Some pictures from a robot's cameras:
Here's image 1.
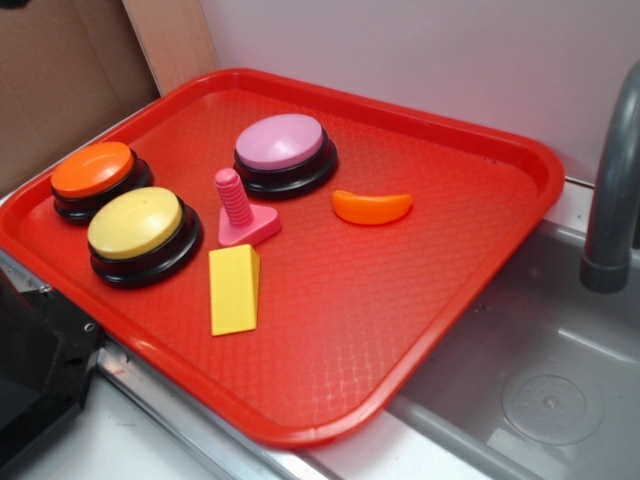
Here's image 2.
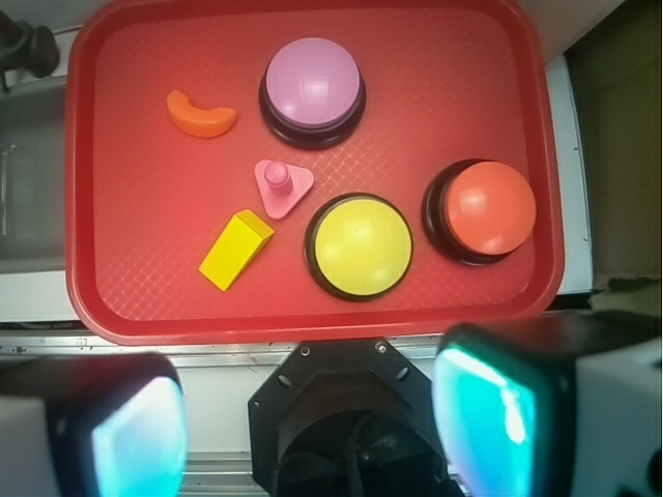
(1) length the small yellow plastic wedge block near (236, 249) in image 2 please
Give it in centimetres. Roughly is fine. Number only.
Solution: 6
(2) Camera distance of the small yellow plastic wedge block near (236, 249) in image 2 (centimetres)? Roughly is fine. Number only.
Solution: 26
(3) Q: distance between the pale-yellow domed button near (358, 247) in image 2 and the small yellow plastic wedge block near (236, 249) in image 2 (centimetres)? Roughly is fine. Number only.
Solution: 9
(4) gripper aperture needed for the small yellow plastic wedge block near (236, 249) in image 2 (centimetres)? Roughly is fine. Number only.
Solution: 3
